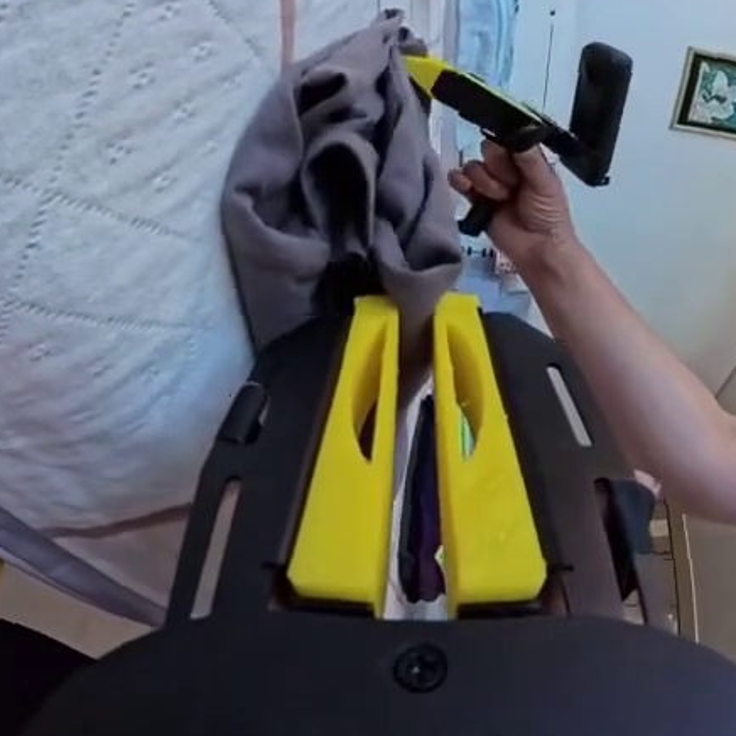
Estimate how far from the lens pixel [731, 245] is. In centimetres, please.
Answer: 225.2 centimetres
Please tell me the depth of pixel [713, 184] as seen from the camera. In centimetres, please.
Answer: 201.3 centimetres
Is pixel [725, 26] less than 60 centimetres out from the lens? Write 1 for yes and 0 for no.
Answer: 0
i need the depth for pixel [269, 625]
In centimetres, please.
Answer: 5.7 centimetres
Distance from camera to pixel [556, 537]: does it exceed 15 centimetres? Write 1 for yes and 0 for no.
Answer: 0
